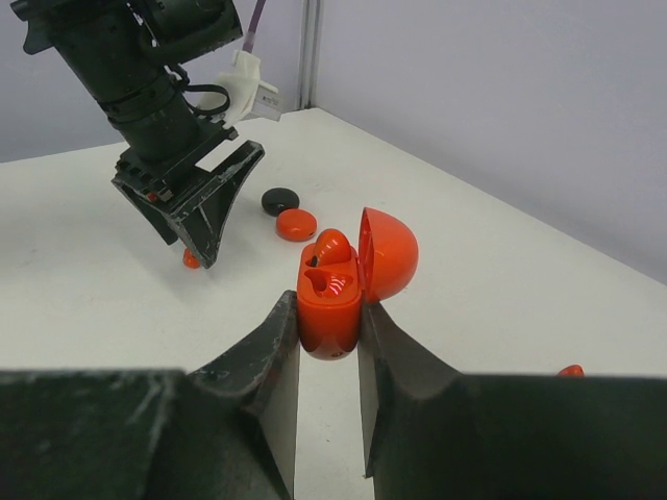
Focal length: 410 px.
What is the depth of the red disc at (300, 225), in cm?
48.2
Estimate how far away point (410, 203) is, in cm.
59.0
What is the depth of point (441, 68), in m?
0.66
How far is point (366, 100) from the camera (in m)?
0.81
